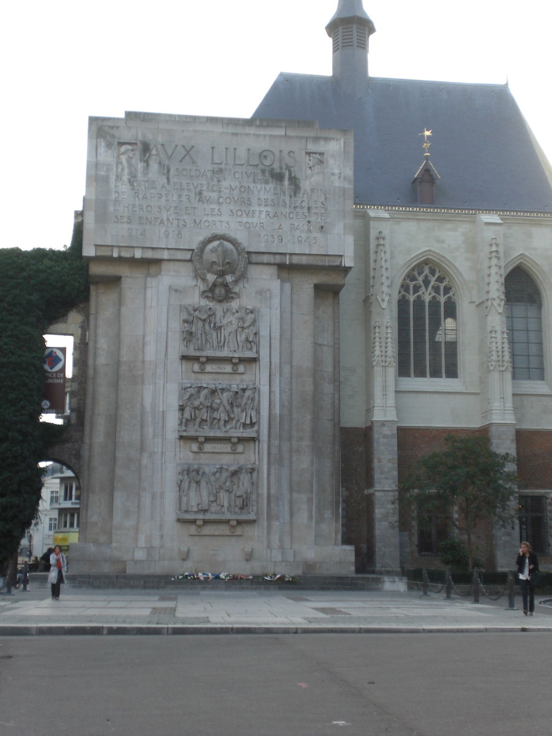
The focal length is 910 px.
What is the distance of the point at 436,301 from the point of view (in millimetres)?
38312

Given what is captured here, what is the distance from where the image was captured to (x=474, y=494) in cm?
3180

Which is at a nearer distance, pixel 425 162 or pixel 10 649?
pixel 10 649

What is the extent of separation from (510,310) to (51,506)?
49445mm

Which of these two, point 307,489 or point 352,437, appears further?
point 352,437

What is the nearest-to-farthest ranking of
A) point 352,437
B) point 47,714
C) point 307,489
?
point 47,714 → point 307,489 → point 352,437

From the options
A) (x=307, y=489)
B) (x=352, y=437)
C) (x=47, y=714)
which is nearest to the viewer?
(x=47, y=714)

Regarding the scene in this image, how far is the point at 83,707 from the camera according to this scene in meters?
8.19

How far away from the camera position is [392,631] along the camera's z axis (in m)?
15.3

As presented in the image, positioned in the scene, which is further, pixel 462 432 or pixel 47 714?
pixel 462 432

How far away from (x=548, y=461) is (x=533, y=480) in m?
1.03

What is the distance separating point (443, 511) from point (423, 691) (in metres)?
24.7

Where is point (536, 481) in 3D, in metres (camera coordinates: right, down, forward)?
(10.56, 4.61, 36.75)

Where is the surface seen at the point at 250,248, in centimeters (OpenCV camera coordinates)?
(-86, -402, 3056)

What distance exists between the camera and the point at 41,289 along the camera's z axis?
104ft

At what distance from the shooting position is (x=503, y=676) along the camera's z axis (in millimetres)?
10039

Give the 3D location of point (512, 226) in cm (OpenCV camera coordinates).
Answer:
(1010, -605, 3878)

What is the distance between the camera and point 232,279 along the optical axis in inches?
1185

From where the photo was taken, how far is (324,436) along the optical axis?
3067cm

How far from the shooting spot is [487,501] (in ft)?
103

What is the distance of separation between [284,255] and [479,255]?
10926 mm

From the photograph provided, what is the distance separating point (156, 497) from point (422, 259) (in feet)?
53.7

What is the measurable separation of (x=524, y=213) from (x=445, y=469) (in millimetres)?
13054
